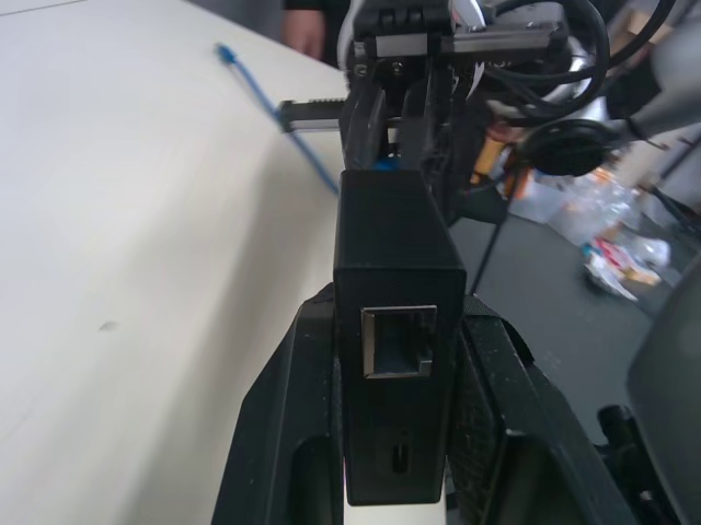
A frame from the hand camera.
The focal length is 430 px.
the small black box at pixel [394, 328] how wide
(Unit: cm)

Best guess: 1.9 centimeters.

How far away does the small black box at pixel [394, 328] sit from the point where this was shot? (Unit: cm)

It's about 7.1 centimeters away.

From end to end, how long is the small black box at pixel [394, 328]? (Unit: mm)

Looks like 73 millimeters.

